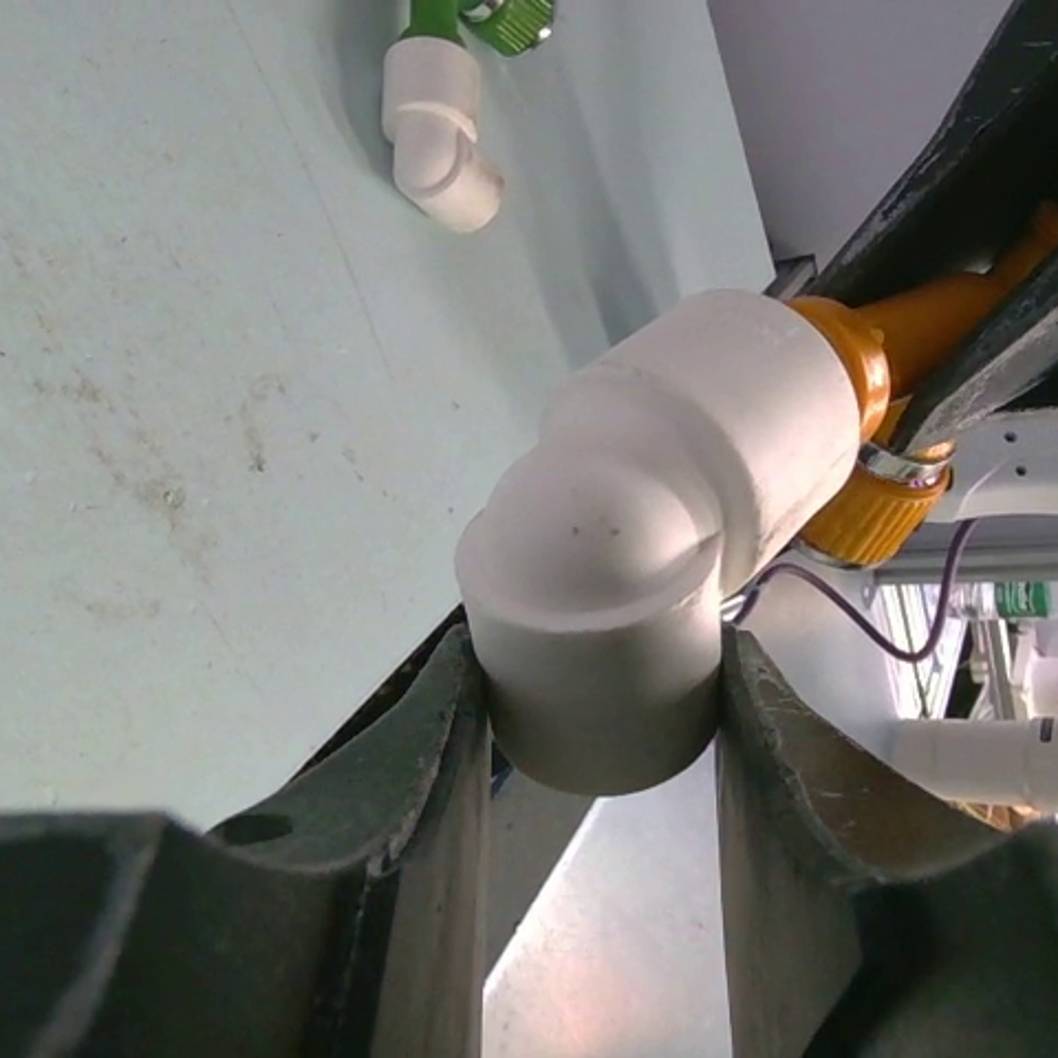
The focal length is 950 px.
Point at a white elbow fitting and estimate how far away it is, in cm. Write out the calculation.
Location: (446, 175)
Edges: (392, 145), (478, 125)
Apparent size = √((478 - 392)² + (145 - 125)²) = 88 px
Actual size ≈ 3.4 cm
Distance = focal length · actual size / apparent size = 950 · 3.4 / 88 = 36.7 cm
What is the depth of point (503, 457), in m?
0.43
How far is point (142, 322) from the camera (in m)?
0.28
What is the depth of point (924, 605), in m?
1.09
